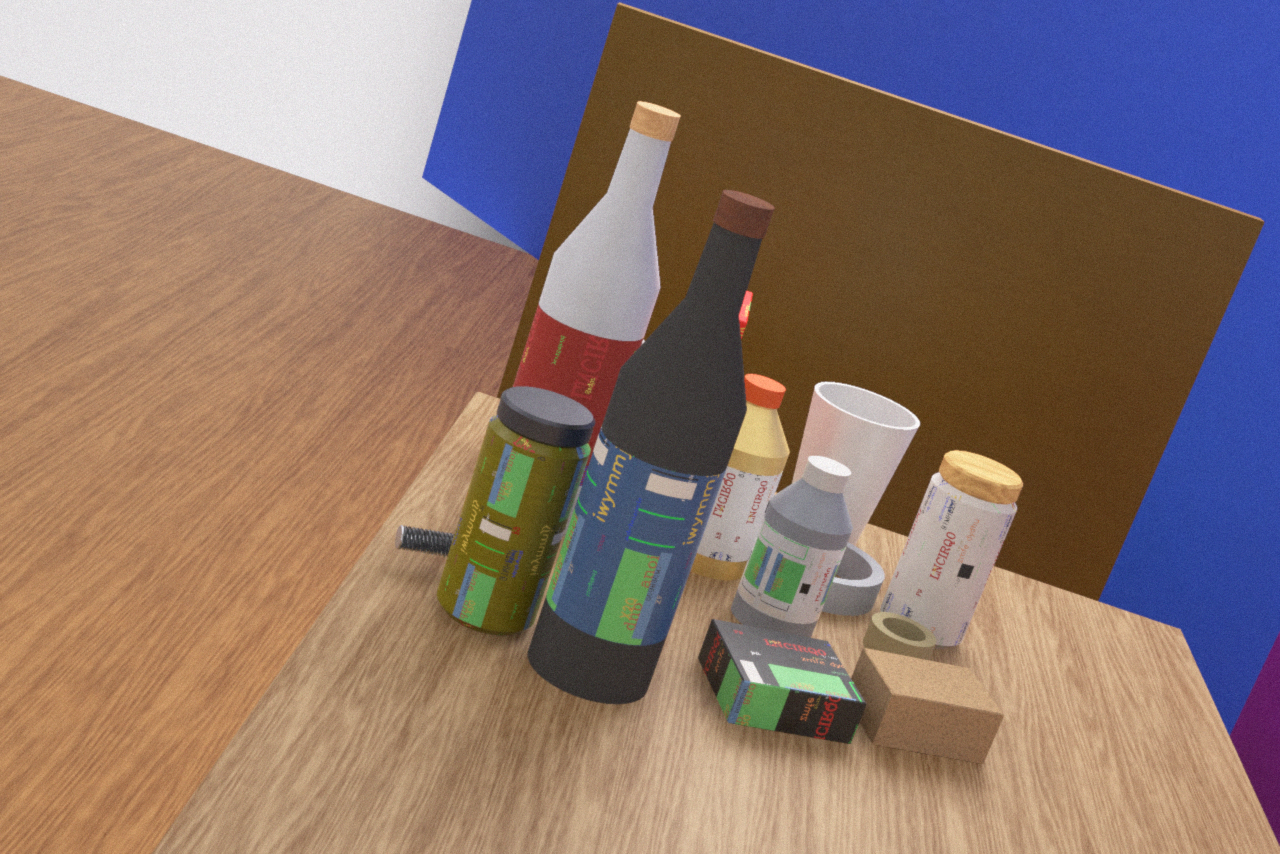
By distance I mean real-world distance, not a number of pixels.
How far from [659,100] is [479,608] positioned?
76.3 cm

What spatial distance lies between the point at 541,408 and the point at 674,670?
7.55 inches

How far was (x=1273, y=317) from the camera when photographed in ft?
12.306

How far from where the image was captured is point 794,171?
1697mm

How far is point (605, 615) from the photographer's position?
1.020 meters

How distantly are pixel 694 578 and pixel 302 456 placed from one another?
2554mm

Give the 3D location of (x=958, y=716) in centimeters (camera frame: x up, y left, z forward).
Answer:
(-17.9, -19.7, 110.3)

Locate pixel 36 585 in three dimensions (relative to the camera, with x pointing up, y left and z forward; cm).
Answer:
(-25.5, 97.3, 287.3)

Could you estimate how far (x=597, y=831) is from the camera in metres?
0.909

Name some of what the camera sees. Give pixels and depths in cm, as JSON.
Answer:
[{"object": "bottle", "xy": [653, 479], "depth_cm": 99.3}, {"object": "box", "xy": [780, 682], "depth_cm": 106.9}]

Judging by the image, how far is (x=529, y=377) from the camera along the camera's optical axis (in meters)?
1.217

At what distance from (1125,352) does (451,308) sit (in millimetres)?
3451

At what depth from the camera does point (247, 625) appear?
296.6cm

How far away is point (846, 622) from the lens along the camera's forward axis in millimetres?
1267

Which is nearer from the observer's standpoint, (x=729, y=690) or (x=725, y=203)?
(x=725, y=203)

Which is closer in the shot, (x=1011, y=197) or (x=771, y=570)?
(x=771, y=570)

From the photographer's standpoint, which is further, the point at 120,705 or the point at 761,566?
the point at 120,705

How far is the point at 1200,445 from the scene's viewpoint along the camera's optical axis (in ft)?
12.709
